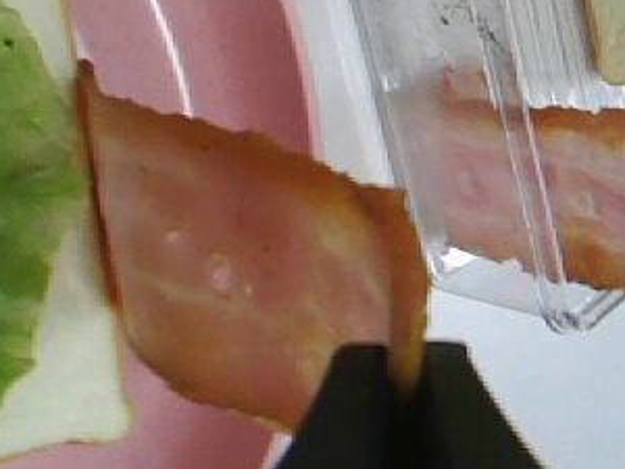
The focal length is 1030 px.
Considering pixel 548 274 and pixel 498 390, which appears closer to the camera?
pixel 548 274

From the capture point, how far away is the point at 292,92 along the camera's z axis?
0.703 ft

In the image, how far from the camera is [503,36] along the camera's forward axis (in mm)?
232

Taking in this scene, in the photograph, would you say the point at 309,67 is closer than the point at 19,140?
No

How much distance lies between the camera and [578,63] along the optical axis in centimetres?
33.6

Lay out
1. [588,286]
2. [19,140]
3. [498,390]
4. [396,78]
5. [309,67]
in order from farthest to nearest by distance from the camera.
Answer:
[498,390] > [396,78] > [588,286] > [309,67] > [19,140]

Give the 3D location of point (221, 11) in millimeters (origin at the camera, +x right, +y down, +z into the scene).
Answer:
(-19, -46, 211)

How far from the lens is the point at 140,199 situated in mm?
173

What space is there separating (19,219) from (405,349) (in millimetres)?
84

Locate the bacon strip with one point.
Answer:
(236, 265)

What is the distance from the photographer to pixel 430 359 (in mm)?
111

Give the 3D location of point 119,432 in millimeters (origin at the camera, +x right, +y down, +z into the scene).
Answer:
(-36, 37, 201)

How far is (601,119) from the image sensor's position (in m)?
0.221

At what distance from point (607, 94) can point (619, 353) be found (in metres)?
0.093

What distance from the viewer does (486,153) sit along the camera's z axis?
0.830 feet

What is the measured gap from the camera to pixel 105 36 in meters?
0.207

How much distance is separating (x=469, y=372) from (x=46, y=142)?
0.092 meters
